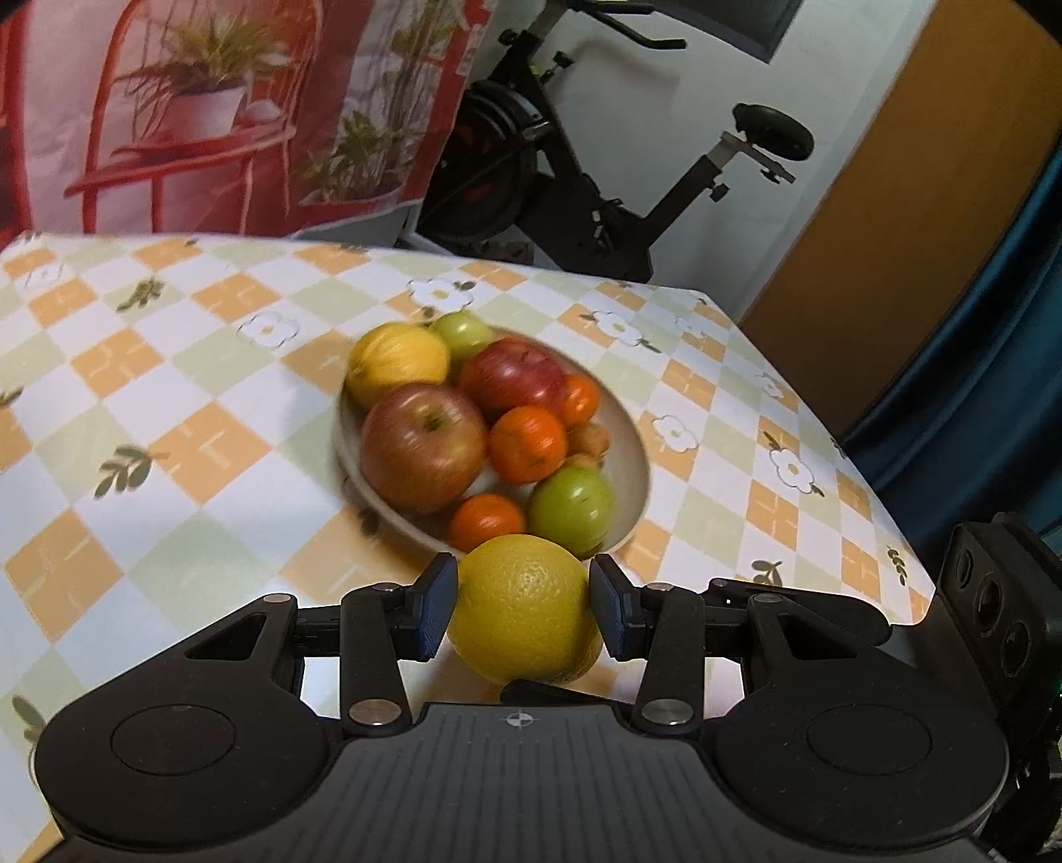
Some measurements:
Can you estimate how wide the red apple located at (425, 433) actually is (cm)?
5.9 cm.
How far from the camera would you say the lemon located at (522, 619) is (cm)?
14.3 cm.
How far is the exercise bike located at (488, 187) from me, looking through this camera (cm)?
125.0 cm.
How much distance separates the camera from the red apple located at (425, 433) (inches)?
8.7 in.
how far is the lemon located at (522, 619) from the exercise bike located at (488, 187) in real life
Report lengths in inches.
53.4 in.
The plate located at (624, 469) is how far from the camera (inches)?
12.6 in.
